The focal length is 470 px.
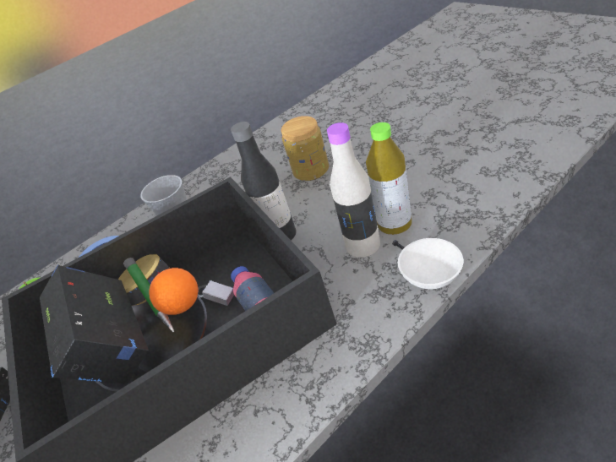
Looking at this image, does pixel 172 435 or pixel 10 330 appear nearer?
pixel 172 435

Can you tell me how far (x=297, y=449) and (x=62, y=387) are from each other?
0.40 m

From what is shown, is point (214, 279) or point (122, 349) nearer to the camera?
point (122, 349)

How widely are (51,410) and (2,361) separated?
22.3cm

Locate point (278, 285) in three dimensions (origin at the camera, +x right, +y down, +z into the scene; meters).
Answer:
(-0.048, 0.090, 0.782)

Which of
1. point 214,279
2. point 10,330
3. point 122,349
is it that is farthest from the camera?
point 214,279

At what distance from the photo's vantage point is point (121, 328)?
2.063ft

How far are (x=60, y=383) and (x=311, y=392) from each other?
39.8 centimetres

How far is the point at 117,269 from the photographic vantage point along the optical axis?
2.631ft

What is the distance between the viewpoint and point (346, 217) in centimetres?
73.2

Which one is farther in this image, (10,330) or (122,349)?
(10,330)

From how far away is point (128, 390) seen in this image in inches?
21.95

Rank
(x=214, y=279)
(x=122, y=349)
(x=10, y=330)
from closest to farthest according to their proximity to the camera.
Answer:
(x=122, y=349) → (x=10, y=330) → (x=214, y=279)

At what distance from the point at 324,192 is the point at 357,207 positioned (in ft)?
0.75

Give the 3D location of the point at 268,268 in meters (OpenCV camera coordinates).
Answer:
(-0.068, 0.064, 0.817)

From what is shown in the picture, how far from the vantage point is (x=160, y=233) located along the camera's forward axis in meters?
0.81

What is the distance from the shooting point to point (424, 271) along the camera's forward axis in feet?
2.40

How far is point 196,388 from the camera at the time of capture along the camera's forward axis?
24.17 inches

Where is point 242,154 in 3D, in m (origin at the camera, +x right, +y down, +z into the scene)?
(-0.103, -0.119, 0.745)

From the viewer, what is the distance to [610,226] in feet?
5.46

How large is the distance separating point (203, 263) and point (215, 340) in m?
0.29

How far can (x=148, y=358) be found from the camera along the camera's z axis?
2.397 ft

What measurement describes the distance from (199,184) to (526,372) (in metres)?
1.05
